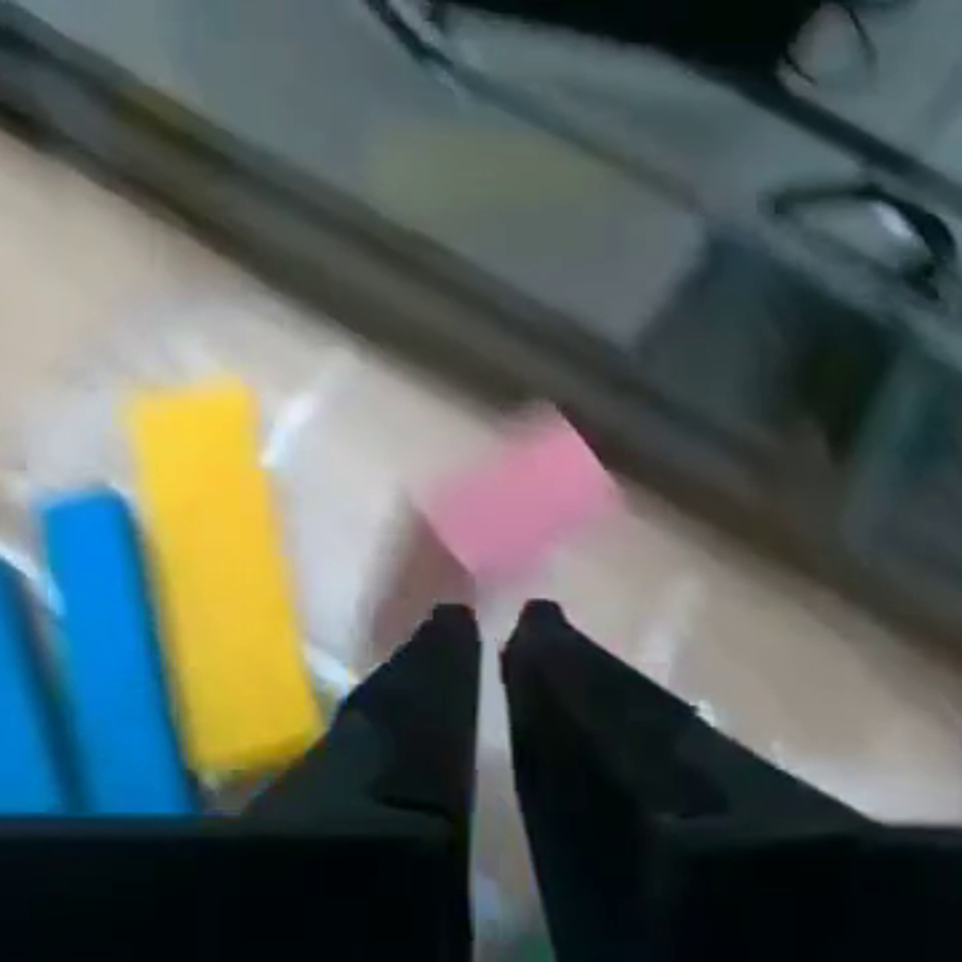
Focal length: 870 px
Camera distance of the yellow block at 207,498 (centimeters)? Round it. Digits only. 17
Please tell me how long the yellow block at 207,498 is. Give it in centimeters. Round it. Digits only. 8
